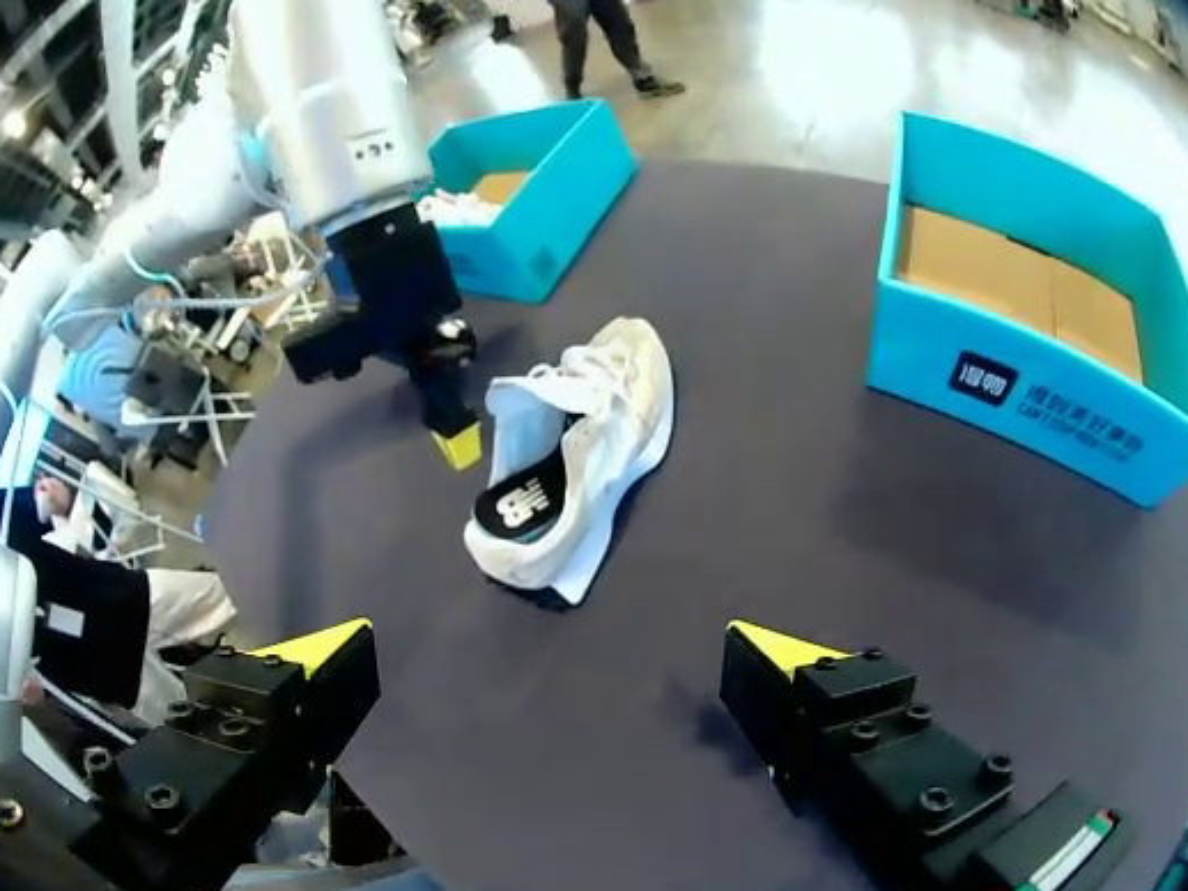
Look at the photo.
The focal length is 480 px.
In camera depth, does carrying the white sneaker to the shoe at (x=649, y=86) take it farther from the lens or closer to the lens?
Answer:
farther
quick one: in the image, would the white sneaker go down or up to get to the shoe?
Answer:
up
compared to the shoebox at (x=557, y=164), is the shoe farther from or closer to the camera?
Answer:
farther
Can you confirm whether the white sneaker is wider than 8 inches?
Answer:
nope
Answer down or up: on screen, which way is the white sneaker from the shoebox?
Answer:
down
